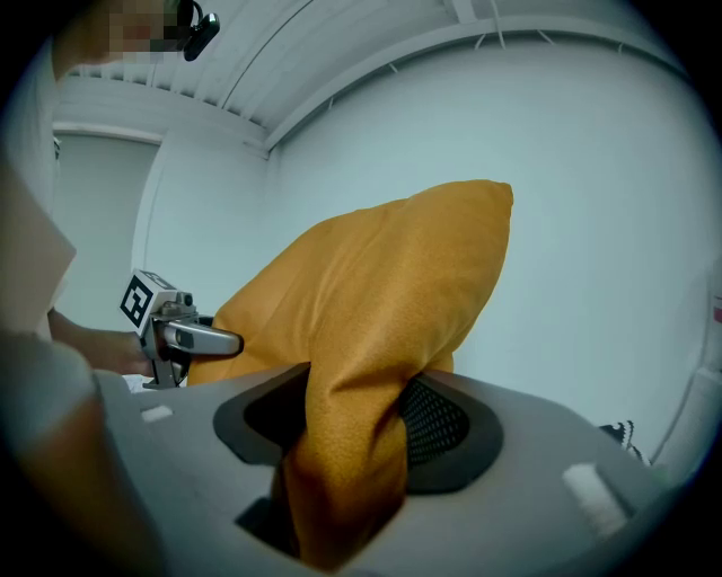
Along the viewing direction, how far away is point x=403, y=184?
1) 522 mm
2) 811 mm
3) 336 mm
=> 2
How far apart are point x=389, y=188 and point x=505, y=323 in real space, point to point?
1) 1830 mm
2) 866 mm
=> 2
Give the 3D distance separating point x=211, y=209 and point x=359, y=187.
1) 2172 mm
2) 441 mm
3) 1276 mm
4) 750 mm
=> 3
Estimate the distance that separates point x=403, y=184 and point x=447, y=170.
1) 233 mm
2) 117 mm
=> 1
